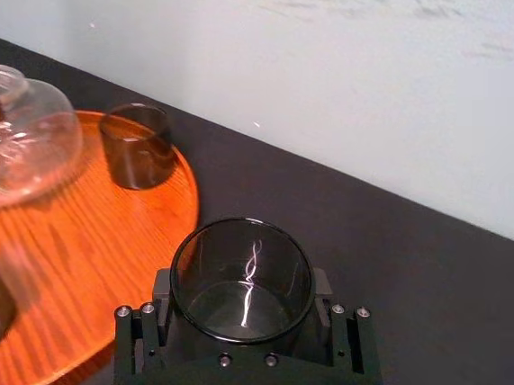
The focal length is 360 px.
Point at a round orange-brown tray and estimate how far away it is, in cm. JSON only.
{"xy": [78, 252], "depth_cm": 28.0}
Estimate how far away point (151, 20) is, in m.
0.45
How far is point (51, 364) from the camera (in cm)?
21.2
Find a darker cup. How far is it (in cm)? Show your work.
Position in the image: (134, 130)
Opposite edges: (130, 104), (145, 188)
Span in the image = sqrt((145 - 130)^2 + (188 - 104)^2) = 85 px
Physical span ≈ 8.4 cm
Distance = focal length * physical span / span in the image = 360 * 8.4 / 85 = 35.6 cm
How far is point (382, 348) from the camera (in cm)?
23.0
